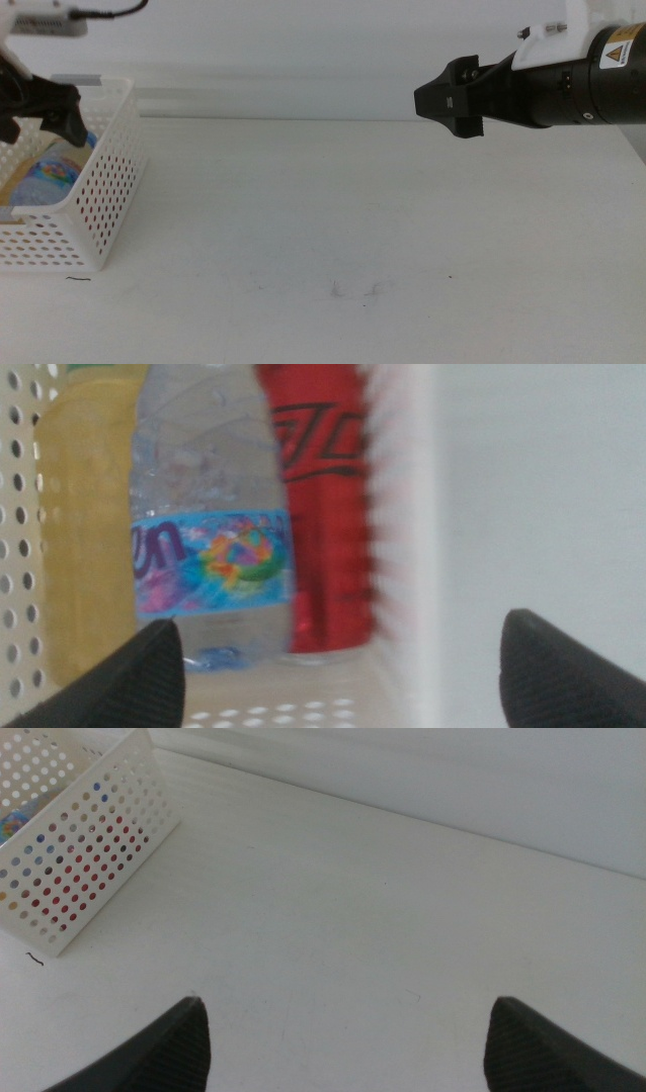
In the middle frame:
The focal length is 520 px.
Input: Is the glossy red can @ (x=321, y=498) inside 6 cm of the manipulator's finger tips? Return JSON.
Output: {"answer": false}
